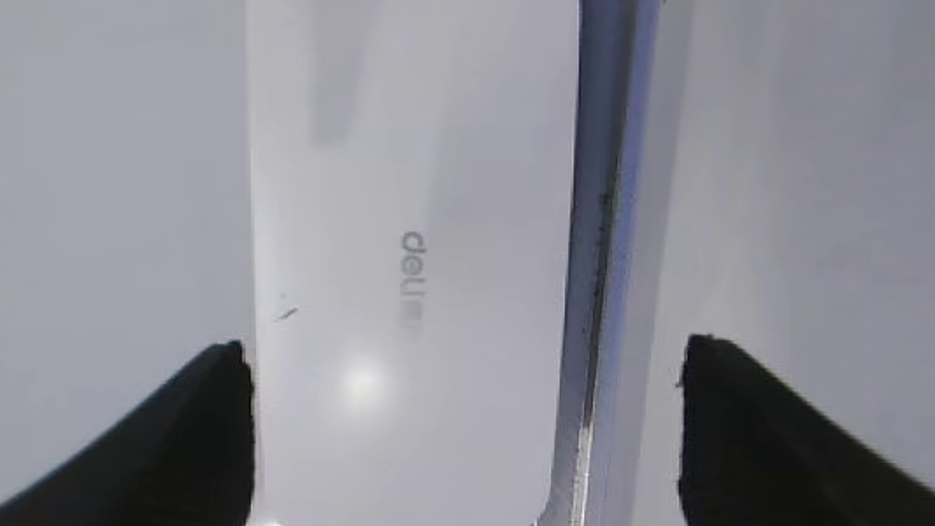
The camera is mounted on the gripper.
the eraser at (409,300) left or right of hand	left
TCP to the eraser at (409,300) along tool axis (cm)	6.0
